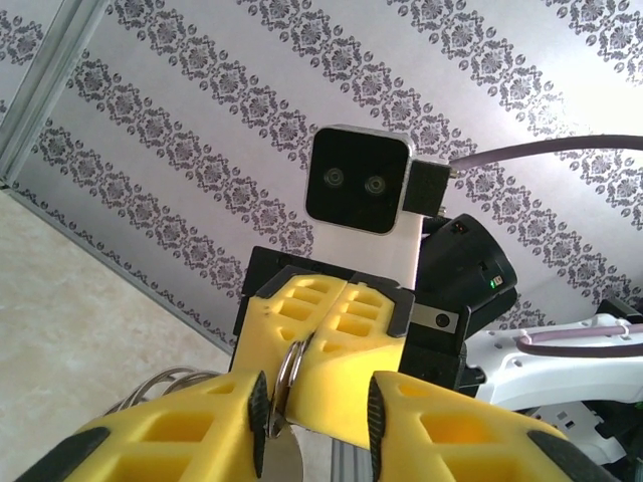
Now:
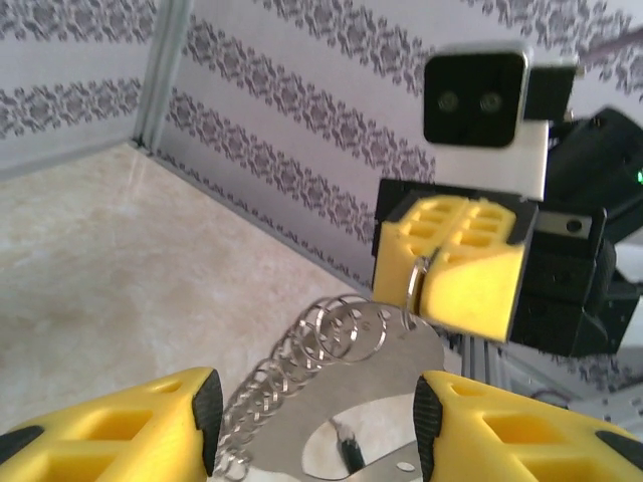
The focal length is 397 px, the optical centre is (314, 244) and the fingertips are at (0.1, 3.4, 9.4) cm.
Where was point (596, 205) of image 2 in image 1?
[461, 303]
